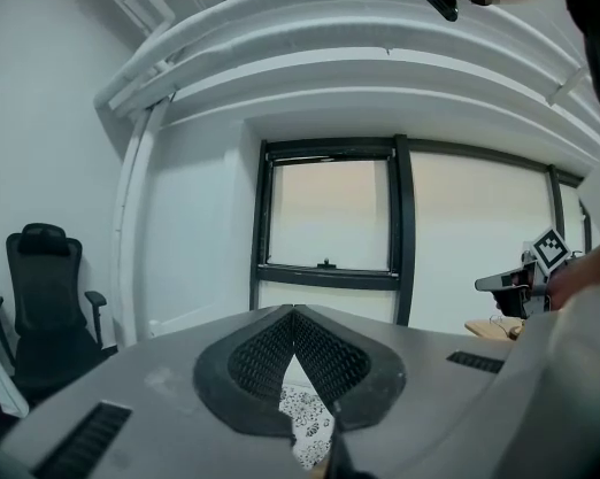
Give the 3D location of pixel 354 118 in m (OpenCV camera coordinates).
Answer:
(0.308, -0.649, 0.796)

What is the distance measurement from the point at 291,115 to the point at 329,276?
0.918 m

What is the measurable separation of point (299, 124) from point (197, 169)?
654mm

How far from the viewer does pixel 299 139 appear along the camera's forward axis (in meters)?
1.021

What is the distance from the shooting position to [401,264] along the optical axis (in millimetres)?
889

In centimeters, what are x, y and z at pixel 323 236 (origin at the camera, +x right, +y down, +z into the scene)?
(14.4, -2.0, 105.5)

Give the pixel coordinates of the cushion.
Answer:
(310, 422)

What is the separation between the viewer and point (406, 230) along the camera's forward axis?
87.6 cm

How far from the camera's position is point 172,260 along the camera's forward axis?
0.890m

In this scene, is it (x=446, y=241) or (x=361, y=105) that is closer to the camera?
(x=361, y=105)

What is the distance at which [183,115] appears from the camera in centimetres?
89.2

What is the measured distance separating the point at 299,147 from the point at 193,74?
75.2cm

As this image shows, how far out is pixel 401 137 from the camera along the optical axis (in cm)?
87.4

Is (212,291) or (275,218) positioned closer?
(212,291)

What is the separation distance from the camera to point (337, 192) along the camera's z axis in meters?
1.037

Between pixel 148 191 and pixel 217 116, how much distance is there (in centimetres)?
71.6

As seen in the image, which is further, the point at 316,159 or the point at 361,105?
the point at 316,159

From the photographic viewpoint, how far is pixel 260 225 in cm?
105.4
